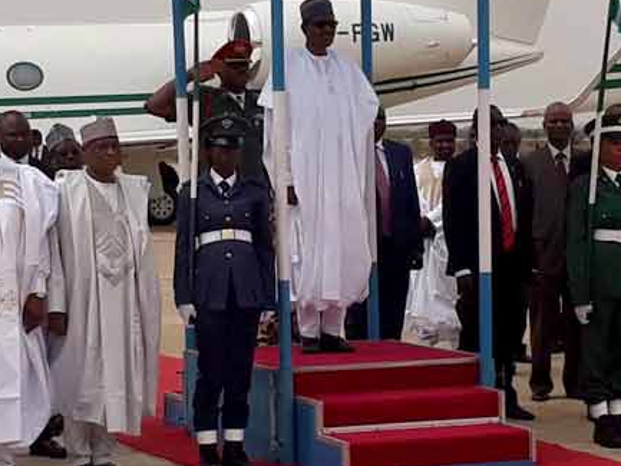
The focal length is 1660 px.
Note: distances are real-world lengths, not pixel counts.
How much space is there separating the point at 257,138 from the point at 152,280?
0.92 metres

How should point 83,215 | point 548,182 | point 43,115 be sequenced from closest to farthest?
1. point 83,215
2. point 548,182
3. point 43,115

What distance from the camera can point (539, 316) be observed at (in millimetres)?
10315

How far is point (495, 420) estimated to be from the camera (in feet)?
27.3

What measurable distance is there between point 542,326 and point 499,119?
58.5 inches

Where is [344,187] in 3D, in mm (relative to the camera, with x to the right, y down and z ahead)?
(179, -239, 8644)

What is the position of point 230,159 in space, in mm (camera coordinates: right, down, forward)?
(-379, -345, 7804)

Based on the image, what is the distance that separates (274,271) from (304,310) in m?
0.96

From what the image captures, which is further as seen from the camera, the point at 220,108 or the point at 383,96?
the point at 383,96

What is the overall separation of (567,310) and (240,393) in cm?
319

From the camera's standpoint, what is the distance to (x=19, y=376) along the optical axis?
7358 millimetres

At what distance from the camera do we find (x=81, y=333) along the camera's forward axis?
25.6 ft

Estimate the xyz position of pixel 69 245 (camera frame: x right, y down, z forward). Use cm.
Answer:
(-114, 6, 778)

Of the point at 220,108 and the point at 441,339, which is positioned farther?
the point at 441,339

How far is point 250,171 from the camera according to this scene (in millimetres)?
8283

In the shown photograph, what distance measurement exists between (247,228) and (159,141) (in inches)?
736

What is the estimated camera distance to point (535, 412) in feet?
32.7

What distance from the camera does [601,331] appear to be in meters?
8.72

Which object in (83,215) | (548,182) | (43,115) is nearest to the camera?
(83,215)

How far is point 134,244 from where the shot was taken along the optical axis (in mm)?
7948

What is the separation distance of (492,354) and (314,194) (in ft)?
4.09

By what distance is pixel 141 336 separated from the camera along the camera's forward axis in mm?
7973
